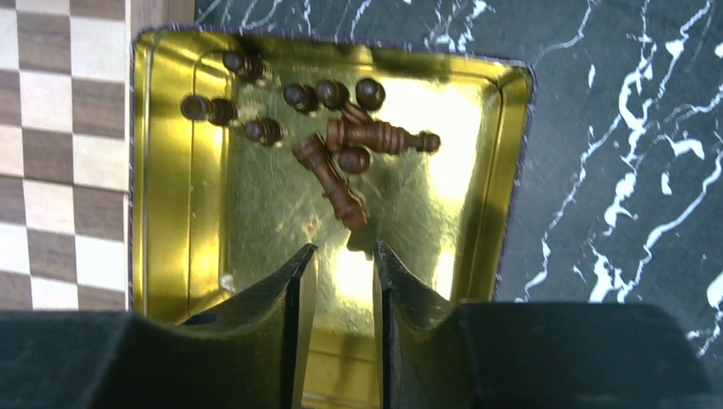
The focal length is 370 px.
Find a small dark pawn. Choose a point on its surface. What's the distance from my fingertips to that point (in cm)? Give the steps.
Where the fingertips would meet: pixel (342, 252), depth ≈ 14.9 cm
Small dark pawn: pixel (370, 89), depth ≈ 17.1 cm
Ahead = object depth - fingertip depth = 17.1 - 14.9 = 2.2 cm
Right of the fingertips ≈ 1.2 cm
Down from the fingertips ≈ -7.2 cm
Total distance = √(ahead² + right² + down²) = √(2.2² + 1.2² + (-7.2)²) = 7.6 cm
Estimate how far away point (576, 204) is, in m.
0.199
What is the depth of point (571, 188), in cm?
19.8
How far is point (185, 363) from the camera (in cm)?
4.6
